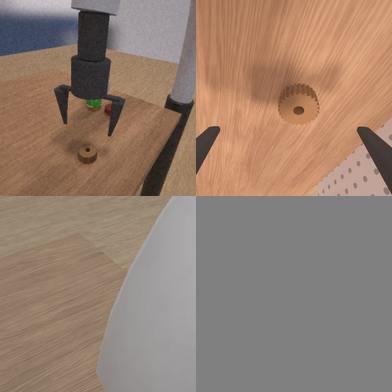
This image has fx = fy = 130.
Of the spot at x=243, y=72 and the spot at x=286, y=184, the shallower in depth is the spot at x=243, y=72.
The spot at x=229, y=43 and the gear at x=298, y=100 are 8.3 cm apart.
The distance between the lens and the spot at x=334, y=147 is 19.6 cm.
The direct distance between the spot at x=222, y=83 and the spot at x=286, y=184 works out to 24.2 cm.
